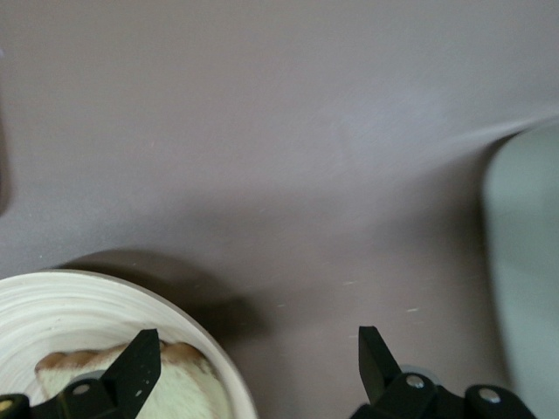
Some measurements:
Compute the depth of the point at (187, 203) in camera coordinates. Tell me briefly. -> The point at (187, 203) lies at roughly 28.0 cm from the camera.
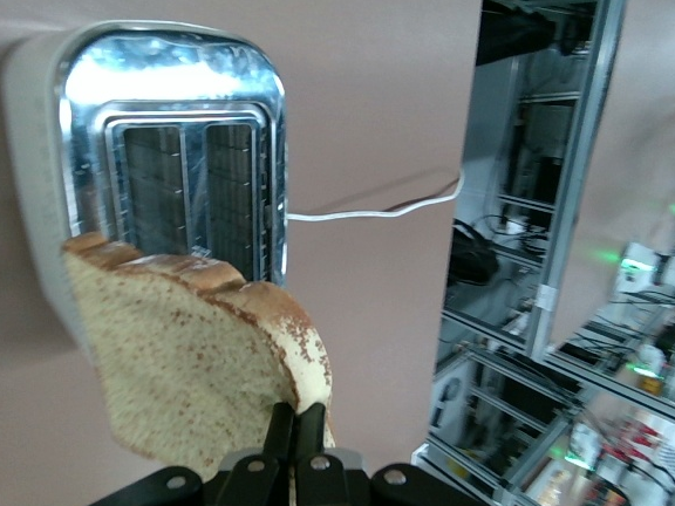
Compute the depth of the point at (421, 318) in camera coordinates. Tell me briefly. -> The point at (421, 318) lies at roughly 87.6 cm from the camera.
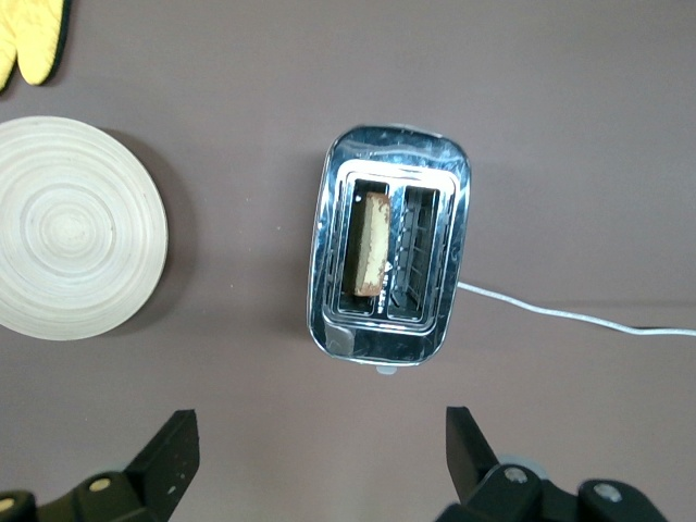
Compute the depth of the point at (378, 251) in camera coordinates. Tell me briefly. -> The point at (378, 251) lies at roughly 39.1 cm from the camera.
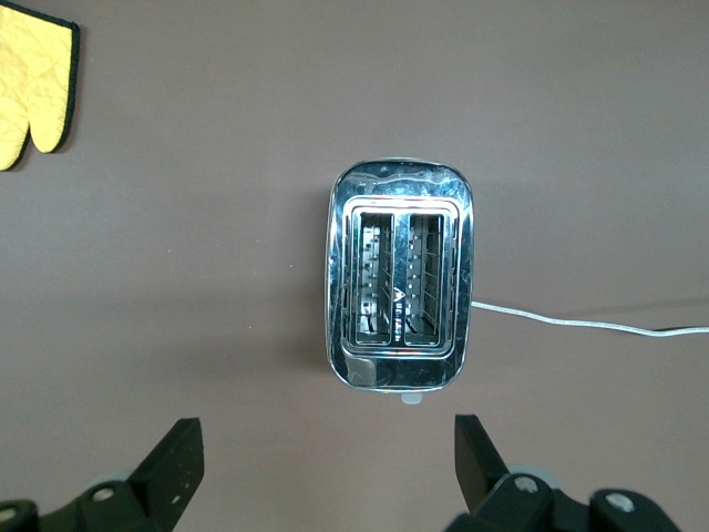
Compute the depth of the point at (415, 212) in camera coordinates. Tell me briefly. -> The point at (415, 212) lies at roughly 44.2 cm from the camera.
